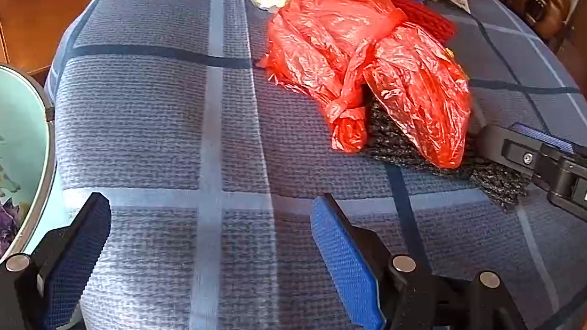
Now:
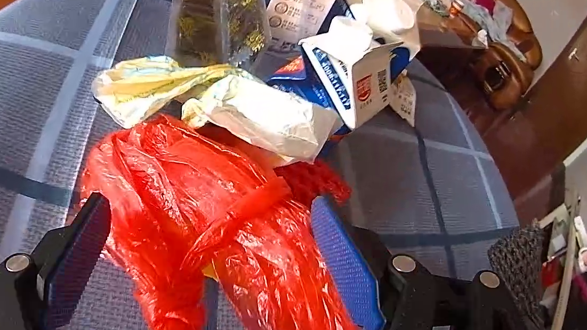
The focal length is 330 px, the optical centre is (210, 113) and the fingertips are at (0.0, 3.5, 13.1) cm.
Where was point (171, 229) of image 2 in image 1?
[334, 60]
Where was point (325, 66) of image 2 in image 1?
out of view
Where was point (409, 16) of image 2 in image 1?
out of view
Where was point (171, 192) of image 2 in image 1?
[328, 35]
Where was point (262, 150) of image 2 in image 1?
out of view
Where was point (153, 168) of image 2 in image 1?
[312, 23]
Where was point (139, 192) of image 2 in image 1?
[307, 41]
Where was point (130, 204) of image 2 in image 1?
[303, 50]
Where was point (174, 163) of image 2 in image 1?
[325, 16]
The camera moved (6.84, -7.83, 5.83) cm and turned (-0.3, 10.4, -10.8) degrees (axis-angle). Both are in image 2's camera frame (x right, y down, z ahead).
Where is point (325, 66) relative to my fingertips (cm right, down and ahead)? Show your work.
Same point in image 1: out of view, so can't triangulate
Depth ≈ 19.5 cm
Right of the camera ≈ 7.2 cm
Down from the camera ≈ -2.9 cm
From the fingertips = (right, down, depth) − fingertips = (7.2, -2.9, 19.5) − (0.0, 3.5, 13.1) = (7.2, -6.4, 6.4) cm
Would the fingertips close on that exact spot? no
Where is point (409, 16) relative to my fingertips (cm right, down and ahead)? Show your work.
Same point in image 1: out of view, so can't triangulate
Depth ≈ 23.7 cm
Right of the camera ≈ 17.1 cm
Down from the camera ≈ -8.3 cm
From the fingertips = (right, down, depth) − fingertips = (17.1, -8.3, 23.7) − (0.0, 3.5, 13.1) = (17.1, -11.8, 10.6) cm
Would the fingertips close on that exact spot? no
